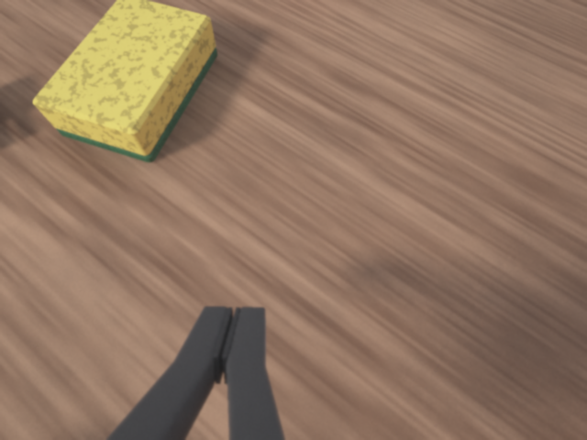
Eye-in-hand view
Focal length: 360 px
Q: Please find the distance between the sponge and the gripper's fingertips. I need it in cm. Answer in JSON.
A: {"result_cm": 13.9}
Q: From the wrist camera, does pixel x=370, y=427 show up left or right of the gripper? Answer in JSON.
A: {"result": "right"}
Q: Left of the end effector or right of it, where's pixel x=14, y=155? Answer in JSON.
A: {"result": "left"}
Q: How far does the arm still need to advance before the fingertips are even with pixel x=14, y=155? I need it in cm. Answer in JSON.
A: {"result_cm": 9.4}
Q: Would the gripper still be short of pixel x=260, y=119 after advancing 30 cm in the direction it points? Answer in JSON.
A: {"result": false}
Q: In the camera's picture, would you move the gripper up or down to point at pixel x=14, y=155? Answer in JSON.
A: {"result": "up"}
